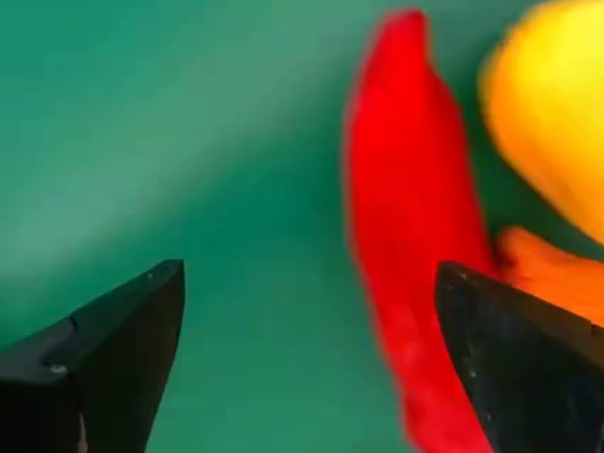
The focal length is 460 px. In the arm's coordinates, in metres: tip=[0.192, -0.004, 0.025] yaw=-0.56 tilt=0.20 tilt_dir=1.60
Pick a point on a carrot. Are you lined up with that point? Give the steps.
Carrot: pixel (591, 295)
Going straight down, the gripper lands at: (300, 231)
Offset right in the image ≈ 0.077 m
Offset up in the image ≈ -0.008 m
Image right, in the arm's axes = (cos(yaw), sin(yaw)) = (cos(-0.56), sin(-0.56)) = (0.847, -0.531)
Image up, in the arm's axes = (-sin(yaw), cos(yaw)) = (0.531, 0.847)
Move = offset right × image right + offset up × image up = 0.077 × (0.847, -0.531) + (-0.008) × (0.531, 0.847) = (0.061, -0.048) m
Target = tip + move = (0.192, -0.004) + (0.061, -0.048) = (0.253, -0.052) m
Length of the move = √(0.061² + (-0.048)²) = 0.078 m
Lined up (within 0.02 m)? 0.078 ≥ 0.02, so no
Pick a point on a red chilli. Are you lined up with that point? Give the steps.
Red chilli: pixel (408, 261)
Going straight down, the gripper lands at: (300, 231)
Offset right in the image ≈ 0.029 m
Offset up in the image ≈ 0.001 m
Image right, in the arm's axes = (cos(yaw), sin(yaw)) = (cos(-0.56), sin(-0.56)) = (0.847, -0.531)
Image up, in the arm's axes = (-sin(yaw), cos(yaw)) = (0.531, 0.847)
Move = offset right × image right + offset up × image up = 0.029 × (0.847, -0.531) + 0.001 × (0.531, 0.847) = (0.025, -0.015) m
Target = tip + move = (0.192, -0.004) + (0.025, -0.015) = (0.217, -0.019) m
Length of the move = √(0.025² + (-0.015)²) = 0.029 m
Lined up (within 0.02 m)? 0.029 ≥ 0.02, so no
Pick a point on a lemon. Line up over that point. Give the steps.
Lemon: pixel (599, 120)
Going straight down, the gripper lands at: (300, 231)
Offset right in the image ≈ 0.067 m
Offset up in the image ≈ 0.038 m
Image right, in the arm's axes = (cos(yaw), sin(yaw)) = (cos(-0.56), sin(-0.56)) = (0.847, -0.531)
Image up, in the arm's axes = (-sin(yaw), cos(yaw)) = (0.531, 0.847)
Move = offset right × image right + offset up × image up = 0.067 × (0.847, -0.531) + 0.038 × (0.531, 0.847) = (0.077, -0.003) m
Target = tip + move = (0.192, -0.004) + (0.077, -0.003) = (0.269, -0.007) m
Length of the move = √(0.077² + (-0.003)²) = 0.077 m
Lined up to begin with (within 0.02 m)? 0.077 ≥ 0.02, so no
